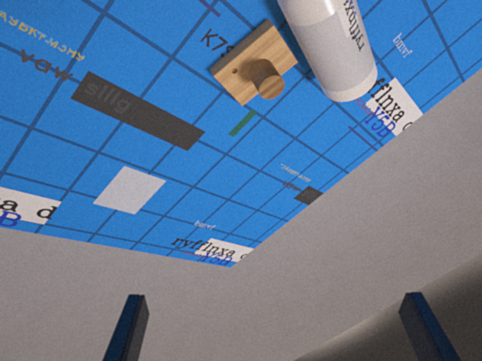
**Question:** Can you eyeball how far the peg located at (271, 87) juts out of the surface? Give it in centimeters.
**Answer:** 3cm

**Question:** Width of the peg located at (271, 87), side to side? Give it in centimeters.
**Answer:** 2cm

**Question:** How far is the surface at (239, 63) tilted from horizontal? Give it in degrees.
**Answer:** 0 deg

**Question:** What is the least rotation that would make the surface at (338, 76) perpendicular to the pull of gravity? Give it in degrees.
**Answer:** 29 deg

